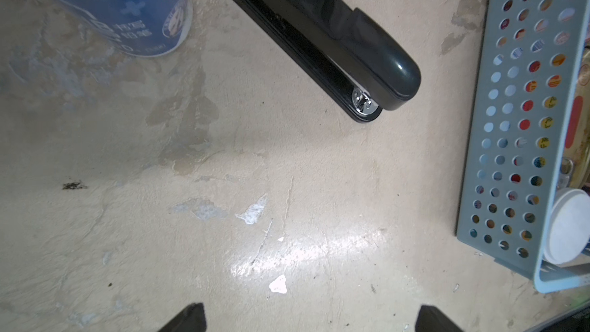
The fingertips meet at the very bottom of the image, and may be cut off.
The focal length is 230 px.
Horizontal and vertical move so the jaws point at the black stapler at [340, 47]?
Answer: right by 0.7 in; up by 3.9 in
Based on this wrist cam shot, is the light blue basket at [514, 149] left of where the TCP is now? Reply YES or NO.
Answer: NO
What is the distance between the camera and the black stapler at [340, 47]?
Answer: 5.7 in
